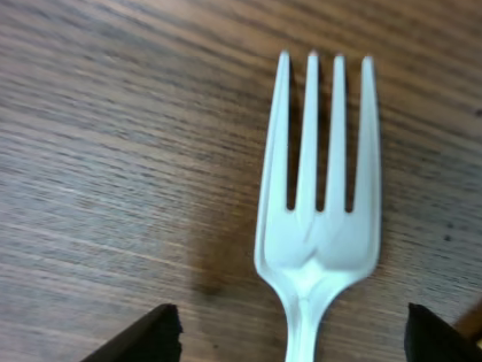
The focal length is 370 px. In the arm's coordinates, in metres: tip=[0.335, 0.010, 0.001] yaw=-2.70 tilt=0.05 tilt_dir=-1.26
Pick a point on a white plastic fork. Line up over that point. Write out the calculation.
White plastic fork: at (318, 247)
Spot straight below the gripper: (290, 298)
Error right in the image ≈ 0.006 m
Error up in the image ≈ 0.016 m
Image right, in the arm's axes = (cos(yaw), sin(yaw)) = (cos(-2.70), sin(-2.70)) = (-0.904, -0.427)
Image up, in the arm's axes = (-sin(yaw), cos(yaw)) = (0.427, -0.904)
Move = error right · image right + error up · image up = 0.006 · (-0.904, -0.427) + 0.016 · (0.427, -0.904) = (0.001, -0.017) m
New position = tip + move = (0.335, 0.010) + (0.001, -0.017) = (0.336, -0.007) m
Length of the move = √(0.001² + (-0.017)²) = 0.017 m
Lined up already (within 0.02 m)? 0.017 < 0.02, so yes
